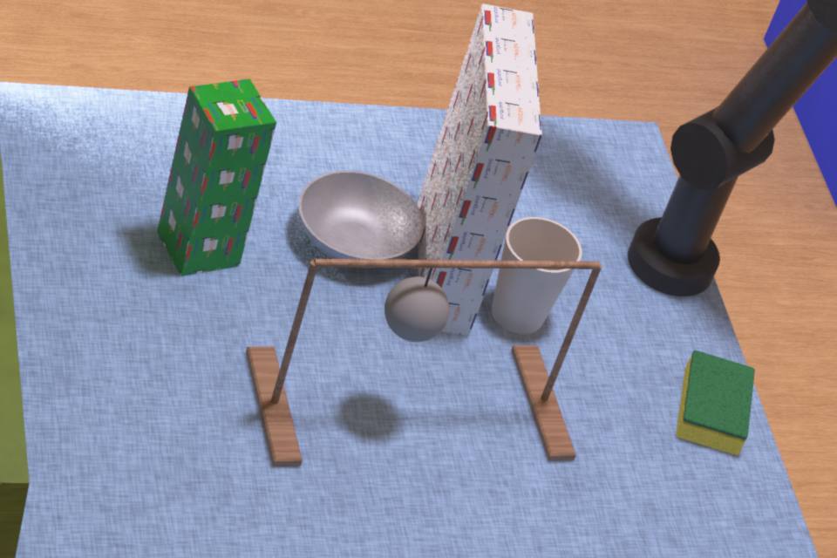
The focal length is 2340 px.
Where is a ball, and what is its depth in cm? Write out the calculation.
Location: (417, 309)
Edge pixels: (384, 309), (448, 309)
Size in pixels = 448 - 384 = 64 px
Actual size ≈ 6.5 cm
Distance = focal length * actual size / size in pixels = 2340 * 6.5 / 64 = 237.7 cm
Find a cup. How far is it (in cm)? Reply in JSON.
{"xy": [532, 287], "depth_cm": 256.8}
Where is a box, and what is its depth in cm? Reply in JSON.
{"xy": [481, 159], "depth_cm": 242.6}
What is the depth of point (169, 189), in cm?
255.5
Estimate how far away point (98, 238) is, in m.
2.58
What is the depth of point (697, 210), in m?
2.67
